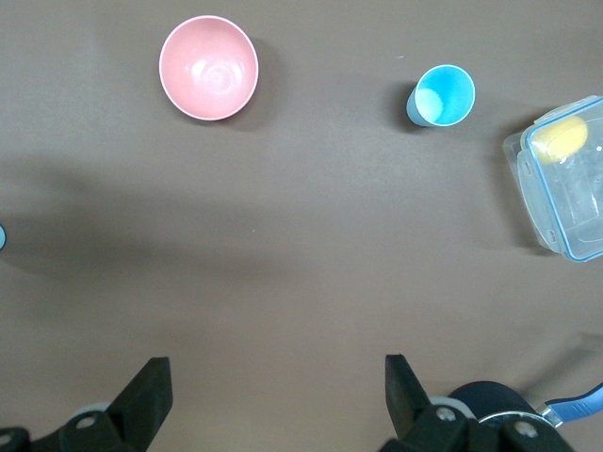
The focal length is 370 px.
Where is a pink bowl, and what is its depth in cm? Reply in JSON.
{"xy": [208, 60], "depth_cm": 52.9}
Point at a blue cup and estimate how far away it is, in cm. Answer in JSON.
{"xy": [443, 98], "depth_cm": 53.4}
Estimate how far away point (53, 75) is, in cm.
54.4
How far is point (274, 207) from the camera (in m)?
0.571
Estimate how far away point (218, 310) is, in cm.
59.8
